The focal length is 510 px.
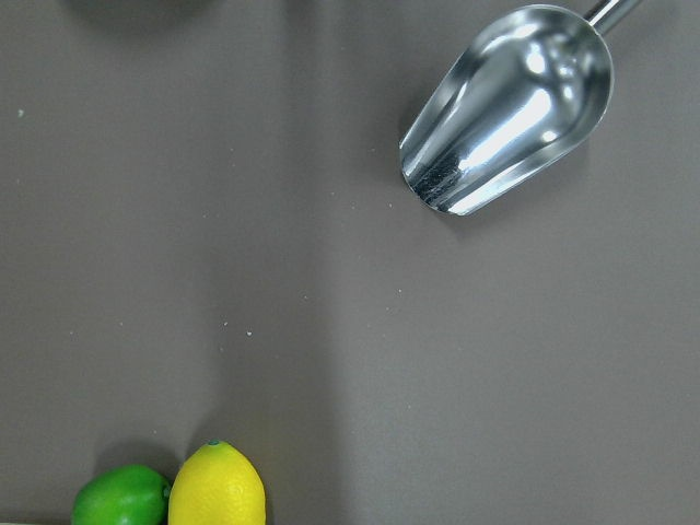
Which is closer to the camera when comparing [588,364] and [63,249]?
[588,364]

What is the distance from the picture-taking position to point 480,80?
0.336 m

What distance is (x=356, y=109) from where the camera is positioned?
1.214 ft

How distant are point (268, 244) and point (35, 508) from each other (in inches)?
11.11

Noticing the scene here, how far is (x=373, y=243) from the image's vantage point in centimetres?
37.2

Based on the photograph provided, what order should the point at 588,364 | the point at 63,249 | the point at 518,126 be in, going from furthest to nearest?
the point at 63,249 > the point at 588,364 > the point at 518,126

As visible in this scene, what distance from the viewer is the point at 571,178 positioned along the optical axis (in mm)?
359

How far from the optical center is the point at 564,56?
32.9 cm

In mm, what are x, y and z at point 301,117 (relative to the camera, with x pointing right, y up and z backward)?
(-37, 106, -373)

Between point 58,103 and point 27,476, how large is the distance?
294mm

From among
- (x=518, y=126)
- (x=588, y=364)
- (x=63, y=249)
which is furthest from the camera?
(x=63, y=249)

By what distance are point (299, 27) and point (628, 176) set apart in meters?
0.259

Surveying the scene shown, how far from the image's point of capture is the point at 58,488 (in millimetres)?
397

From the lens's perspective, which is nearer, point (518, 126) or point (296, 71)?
point (518, 126)

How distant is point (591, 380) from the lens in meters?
0.362

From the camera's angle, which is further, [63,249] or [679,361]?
[63,249]

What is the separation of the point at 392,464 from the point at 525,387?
0.113 m

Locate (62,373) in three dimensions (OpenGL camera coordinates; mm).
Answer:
(-225, -88, -394)

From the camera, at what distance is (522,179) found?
13.26 inches

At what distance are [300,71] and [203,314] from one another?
195mm

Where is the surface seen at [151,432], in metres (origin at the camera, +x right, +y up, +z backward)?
(-0.154, -0.132, -0.389)

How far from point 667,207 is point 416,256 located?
0.586ft

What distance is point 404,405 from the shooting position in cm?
37.3
